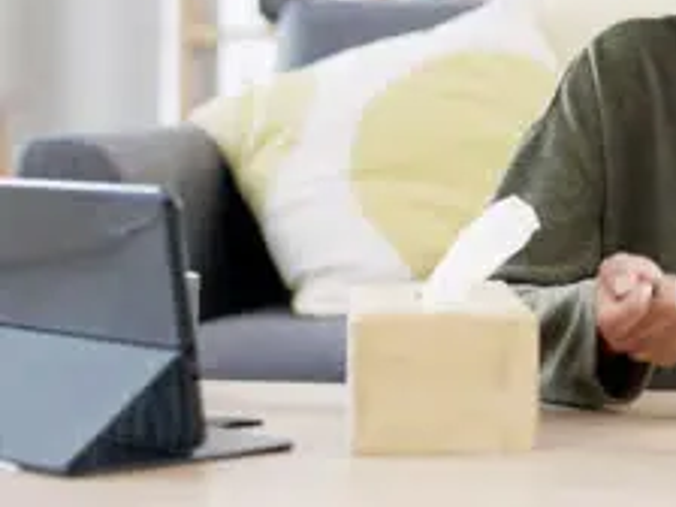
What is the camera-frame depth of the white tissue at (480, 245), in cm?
228.4
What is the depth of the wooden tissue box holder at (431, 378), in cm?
222.5
